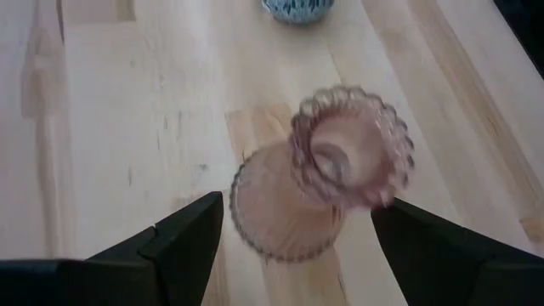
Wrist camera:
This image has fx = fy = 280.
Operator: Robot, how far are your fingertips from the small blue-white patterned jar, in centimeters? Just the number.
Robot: 14.7
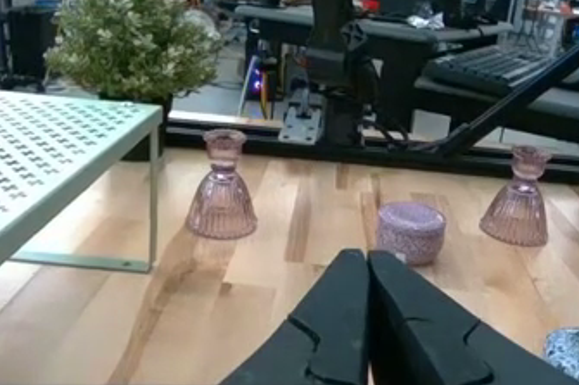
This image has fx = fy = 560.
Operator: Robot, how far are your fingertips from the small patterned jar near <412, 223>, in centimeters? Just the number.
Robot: 35.3
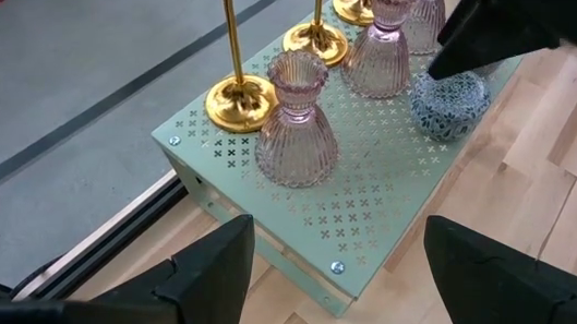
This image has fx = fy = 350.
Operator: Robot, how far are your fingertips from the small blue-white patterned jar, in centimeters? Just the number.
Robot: 21.5
